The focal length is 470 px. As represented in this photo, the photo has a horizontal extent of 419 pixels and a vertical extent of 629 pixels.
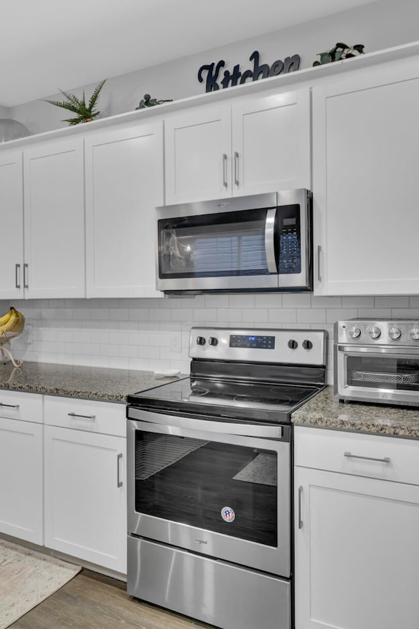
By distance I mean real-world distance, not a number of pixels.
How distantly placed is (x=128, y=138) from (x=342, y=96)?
1113 mm

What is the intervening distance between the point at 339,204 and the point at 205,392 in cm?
101

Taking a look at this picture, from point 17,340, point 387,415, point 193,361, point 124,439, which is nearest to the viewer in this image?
point 387,415

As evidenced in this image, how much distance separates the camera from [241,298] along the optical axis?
2.55m

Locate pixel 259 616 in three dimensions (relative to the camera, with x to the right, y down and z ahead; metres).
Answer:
(0.19, 1.14, 1.79)

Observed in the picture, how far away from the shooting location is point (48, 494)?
237cm

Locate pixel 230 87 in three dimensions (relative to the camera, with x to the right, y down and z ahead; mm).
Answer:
(97, -1047, 2185)

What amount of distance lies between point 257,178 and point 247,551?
5.16ft

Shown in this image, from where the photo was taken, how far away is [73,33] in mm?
2517

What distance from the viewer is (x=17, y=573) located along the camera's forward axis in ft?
7.56

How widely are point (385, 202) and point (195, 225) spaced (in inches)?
34.1

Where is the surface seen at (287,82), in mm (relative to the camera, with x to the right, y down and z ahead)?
(350, -1040, 2120)

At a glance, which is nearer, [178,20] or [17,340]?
[178,20]

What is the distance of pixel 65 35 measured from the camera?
2.53 meters

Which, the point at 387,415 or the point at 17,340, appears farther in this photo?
the point at 17,340

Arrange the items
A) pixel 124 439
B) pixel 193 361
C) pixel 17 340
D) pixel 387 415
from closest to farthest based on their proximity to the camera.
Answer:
pixel 387 415, pixel 124 439, pixel 193 361, pixel 17 340

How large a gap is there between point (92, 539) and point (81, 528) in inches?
3.0

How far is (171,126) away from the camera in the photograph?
236cm

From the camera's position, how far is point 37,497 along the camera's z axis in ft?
7.89

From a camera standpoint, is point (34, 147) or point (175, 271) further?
point (34, 147)

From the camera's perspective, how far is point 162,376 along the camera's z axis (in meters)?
2.58

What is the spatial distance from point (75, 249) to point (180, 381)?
0.97 metres

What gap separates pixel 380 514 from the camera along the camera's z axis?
1.61 m
